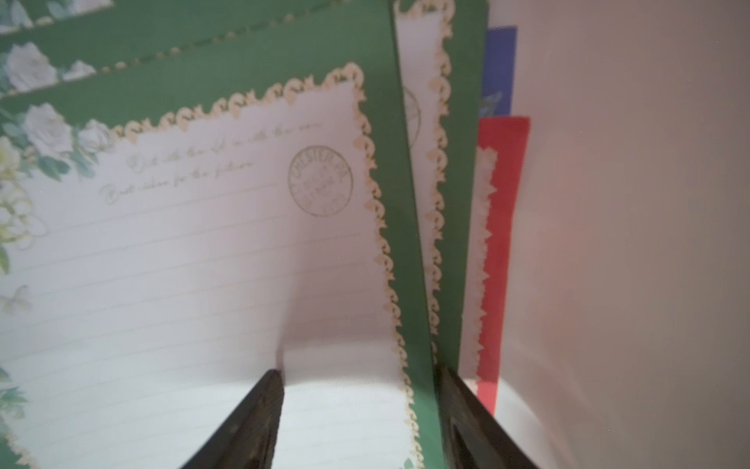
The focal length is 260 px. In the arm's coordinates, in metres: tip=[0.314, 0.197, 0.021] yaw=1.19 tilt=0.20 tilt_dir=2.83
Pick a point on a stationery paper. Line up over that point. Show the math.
Stationery paper: at (209, 253)
Spot straight below the gripper: (364, 368)
Error right in the picture ≈ -0.052 m
Error up in the picture ≈ 0.045 m
Picture right, in the arm's axes = (cos(yaw), sin(yaw)) = (cos(1.19), sin(1.19)) = (0.372, 0.928)
Picture up, in the arm's axes = (-sin(yaw), cos(yaw)) = (-0.928, 0.372)
Move = error right · picture right + error up · picture up = -0.052 · (0.372, 0.928) + 0.045 · (-0.928, 0.372) = (-0.061, -0.032) m
Target = tip + move = (0.314, 0.197) + (-0.061, -0.032) = (0.253, 0.165) m
Distance to move = √((-0.061)² + (-0.032)²) = 0.069 m
Lined up before the move (within 0.02 m)? 0.069 ≥ 0.02, so no
